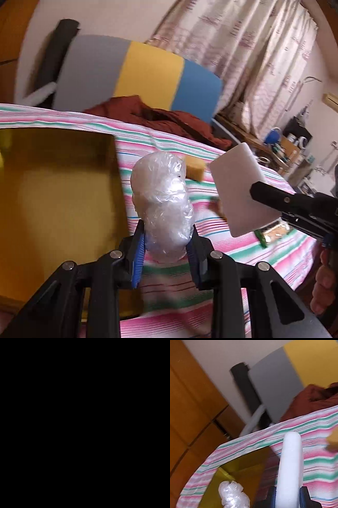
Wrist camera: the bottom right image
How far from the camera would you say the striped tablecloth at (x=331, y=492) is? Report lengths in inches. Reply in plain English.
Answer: From where the picture was taken, the striped tablecloth at (x=331, y=492) is about 7.4 in away.
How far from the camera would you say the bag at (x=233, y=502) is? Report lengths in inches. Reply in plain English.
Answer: From where the picture was taken, the bag at (x=233, y=502) is about 6.8 in away.
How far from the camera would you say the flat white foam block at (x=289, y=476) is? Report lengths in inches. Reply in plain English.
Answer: From where the picture was taken, the flat white foam block at (x=289, y=476) is about 4.3 in away.
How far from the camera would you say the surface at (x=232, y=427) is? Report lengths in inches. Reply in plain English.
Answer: From where the picture was taken, the surface at (x=232, y=427) is about 59.1 in away.
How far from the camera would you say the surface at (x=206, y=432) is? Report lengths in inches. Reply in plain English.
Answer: From where the picture was taken, the surface at (x=206, y=432) is about 47.9 in away.
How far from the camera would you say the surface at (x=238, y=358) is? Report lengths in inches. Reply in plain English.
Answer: From where the picture was taken, the surface at (x=238, y=358) is about 51.0 in away.
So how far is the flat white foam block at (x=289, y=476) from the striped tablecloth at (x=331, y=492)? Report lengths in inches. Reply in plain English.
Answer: The distance separating the flat white foam block at (x=289, y=476) and the striped tablecloth at (x=331, y=492) is roughly 5.9 in.
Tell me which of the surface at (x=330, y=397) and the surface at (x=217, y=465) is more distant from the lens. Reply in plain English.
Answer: Of the surface at (x=330, y=397) and the surface at (x=217, y=465), the more distant from the viewpoint is the surface at (x=217, y=465).
